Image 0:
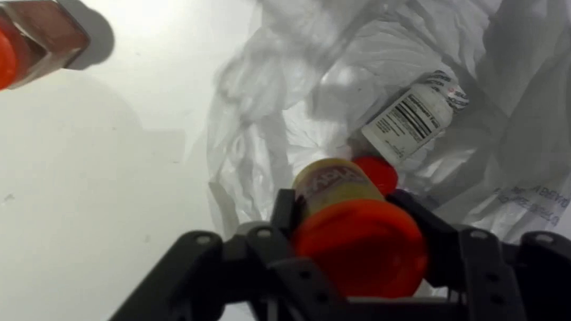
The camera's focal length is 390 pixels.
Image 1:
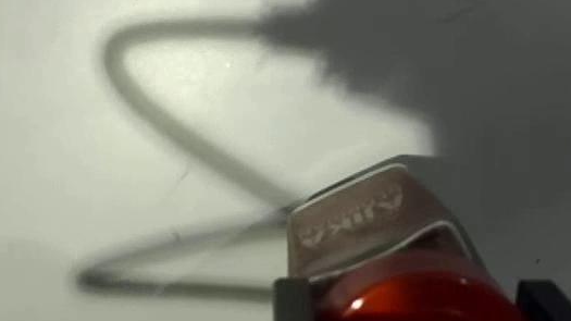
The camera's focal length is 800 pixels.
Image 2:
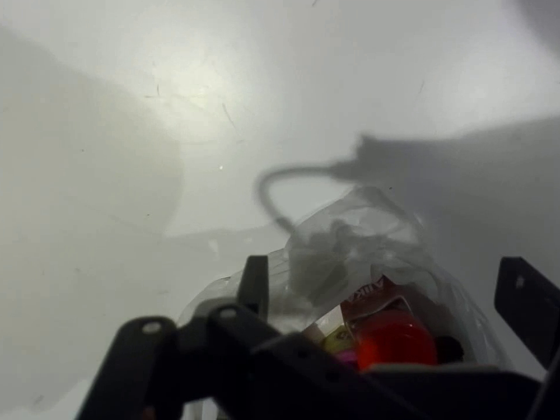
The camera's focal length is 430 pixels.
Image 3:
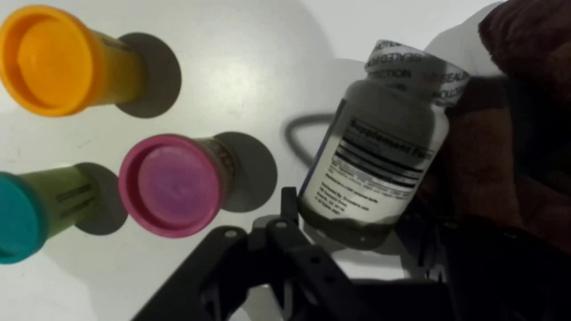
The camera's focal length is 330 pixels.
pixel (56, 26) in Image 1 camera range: 27.0 centimeters.
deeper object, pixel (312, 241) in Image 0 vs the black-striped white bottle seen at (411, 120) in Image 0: The black-striped white bottle seen at (411, 120) in Image 0.
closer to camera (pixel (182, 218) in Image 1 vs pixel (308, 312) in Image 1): Pixel (308, 312) in Image 1.
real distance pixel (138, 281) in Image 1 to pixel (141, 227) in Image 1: 2.0 centimeters.
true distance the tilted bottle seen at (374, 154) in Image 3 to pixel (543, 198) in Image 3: 8.1 centimeters.
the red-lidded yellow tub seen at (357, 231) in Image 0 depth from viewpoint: 12.9 centimeters.
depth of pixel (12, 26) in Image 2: 31.1 centimeters.
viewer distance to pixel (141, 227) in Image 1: 27.8 centimeters.
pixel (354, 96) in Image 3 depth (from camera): 13.2 centimeters.
